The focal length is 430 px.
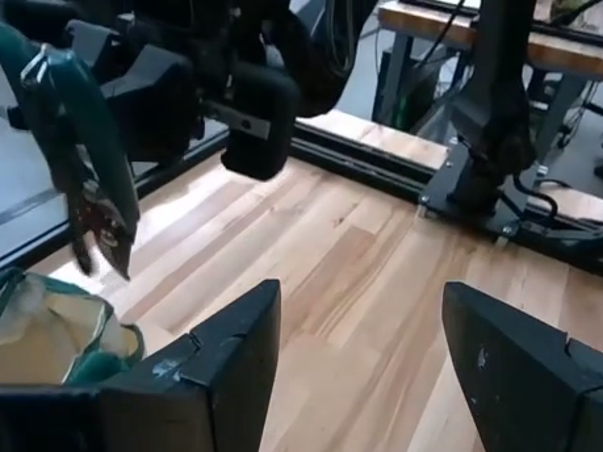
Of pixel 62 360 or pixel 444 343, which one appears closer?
pixel 62 360

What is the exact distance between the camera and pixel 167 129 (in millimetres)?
252

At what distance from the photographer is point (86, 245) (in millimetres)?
246

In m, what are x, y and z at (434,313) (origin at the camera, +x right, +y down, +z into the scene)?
(0.138, 0.091, 0.435)

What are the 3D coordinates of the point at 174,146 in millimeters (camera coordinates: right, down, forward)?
(-76, -48, 259)

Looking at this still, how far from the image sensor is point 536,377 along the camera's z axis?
6.3 cm

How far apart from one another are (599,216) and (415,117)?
5.365 ft

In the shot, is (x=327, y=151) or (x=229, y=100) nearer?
(x=229, y=100)

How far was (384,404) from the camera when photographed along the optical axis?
1.165 ft

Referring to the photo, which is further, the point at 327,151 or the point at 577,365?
the point at 327,151

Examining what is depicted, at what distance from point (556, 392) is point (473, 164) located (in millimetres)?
501

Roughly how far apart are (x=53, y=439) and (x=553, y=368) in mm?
63

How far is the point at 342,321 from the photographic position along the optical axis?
0.422 meters

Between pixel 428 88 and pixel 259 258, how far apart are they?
192.5cm

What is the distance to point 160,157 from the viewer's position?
258 mm

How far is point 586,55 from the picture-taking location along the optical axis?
1.280m

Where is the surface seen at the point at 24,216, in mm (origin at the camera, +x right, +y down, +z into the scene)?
(-1213, -43, 1912)

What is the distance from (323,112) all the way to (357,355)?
22.3 cm

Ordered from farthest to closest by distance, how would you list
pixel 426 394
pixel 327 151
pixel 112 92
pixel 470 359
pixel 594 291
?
pixel 327 151 → pixel 594 291 → pixel 426 394 → pixel 112 92 → pixel 470 359

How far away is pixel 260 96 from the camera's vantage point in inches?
9.45

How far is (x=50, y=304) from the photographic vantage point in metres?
0.250

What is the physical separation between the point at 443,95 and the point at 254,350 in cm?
252.2

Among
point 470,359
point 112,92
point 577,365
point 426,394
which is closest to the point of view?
point 577,365
